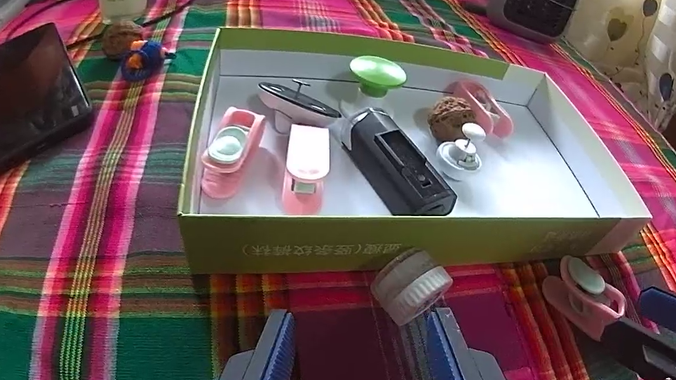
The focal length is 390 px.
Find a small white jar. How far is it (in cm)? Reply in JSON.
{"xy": [412, 284], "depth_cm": 13.4}
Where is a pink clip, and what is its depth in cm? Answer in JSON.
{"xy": [586, 297], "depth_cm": 15.7}
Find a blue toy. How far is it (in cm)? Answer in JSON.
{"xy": [141, 55], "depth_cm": 20.5}
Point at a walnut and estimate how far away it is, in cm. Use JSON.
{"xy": [450, 115], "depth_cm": 21.4}
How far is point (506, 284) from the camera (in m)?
0.175
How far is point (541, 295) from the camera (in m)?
0.175
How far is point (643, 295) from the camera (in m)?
0.159
